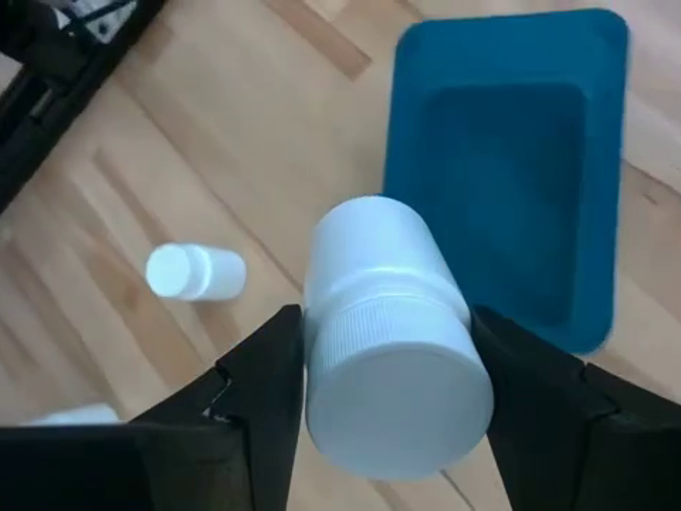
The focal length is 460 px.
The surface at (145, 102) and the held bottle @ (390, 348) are 42.3 cm apart.
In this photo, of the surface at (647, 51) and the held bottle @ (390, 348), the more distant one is the surface at (647, 51).
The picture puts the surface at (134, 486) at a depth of 3.5 cm.
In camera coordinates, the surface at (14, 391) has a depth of 44.4 cm.
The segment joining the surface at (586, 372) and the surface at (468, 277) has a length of 24.8 cm.
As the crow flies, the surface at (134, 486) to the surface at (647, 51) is 36.5 cm.
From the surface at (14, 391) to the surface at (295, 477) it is 29.8 cm.
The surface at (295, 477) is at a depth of 34.3 cm.
